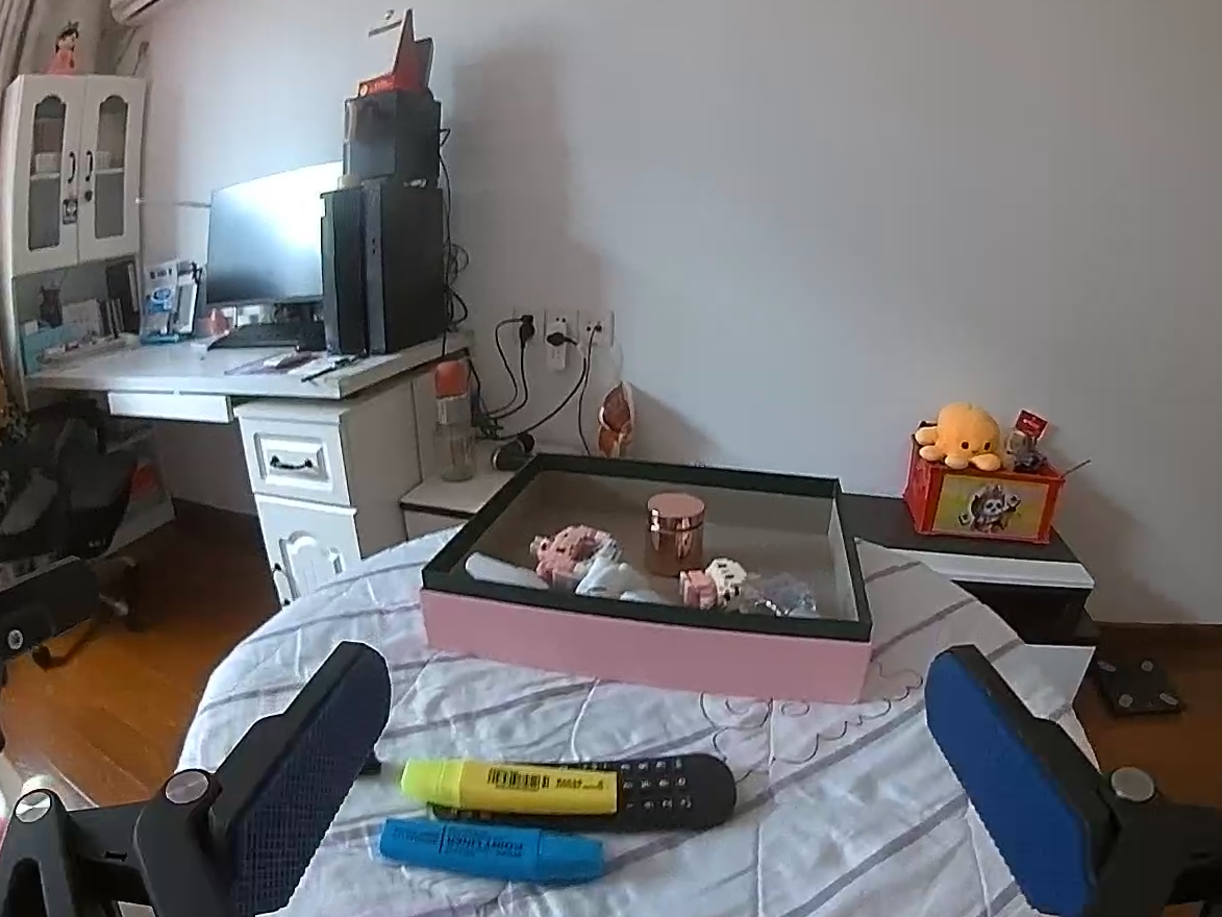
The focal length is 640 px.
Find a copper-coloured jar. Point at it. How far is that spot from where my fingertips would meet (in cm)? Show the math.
Where the fingertips would meet: pixel (657, 645), depth ≈ 12.9 cm
Copper-coloured jar: pixel (673, 536), depth ≈ 48.1 cm
Ahead = object depth − fingertip depth = 48.1 − 12.9 = 35.2 cm
Right of the fingertips ≈ 1.5 cm
Down from the fingertips ≈ 1.4 cm
Distance = √(ahead² + right² + down²) = √(35.2² + 1.5² + 1.4²) = 35.3 cm
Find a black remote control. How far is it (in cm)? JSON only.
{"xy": [678, 789], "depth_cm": 28.1}
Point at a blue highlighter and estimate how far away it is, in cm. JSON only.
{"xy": [489, 852], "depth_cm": 23.5}
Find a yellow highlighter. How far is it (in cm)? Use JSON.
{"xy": [509, 784], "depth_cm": 26.3}
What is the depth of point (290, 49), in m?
1.374
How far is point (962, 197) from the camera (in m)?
1.216
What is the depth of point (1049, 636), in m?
1.103
